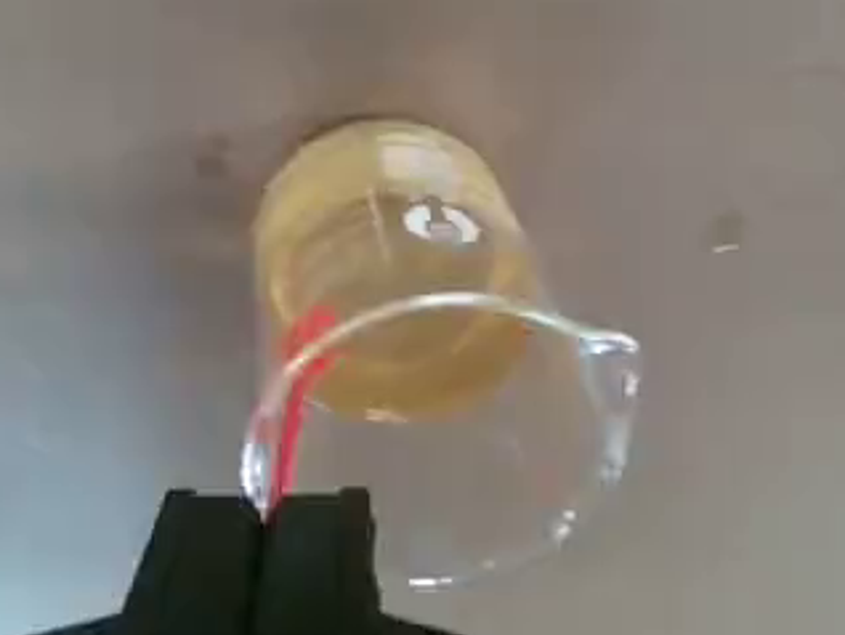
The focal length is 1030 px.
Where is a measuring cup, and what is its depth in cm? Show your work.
Position in the image: (415, 373)
Endpoints: (434, 588), (453, 137)
Size in pixels = sqrt((453 - 434)**2 + (588 - 137)**2) = 451 px
Actual size ~ 11.0 cm
Distance from the camera = focal length * actual size / size in pixels = 1030 * 11.0 / 451 = 25.1 cm
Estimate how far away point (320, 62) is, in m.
0.26
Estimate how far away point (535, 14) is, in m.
0.26
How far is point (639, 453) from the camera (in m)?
0.34
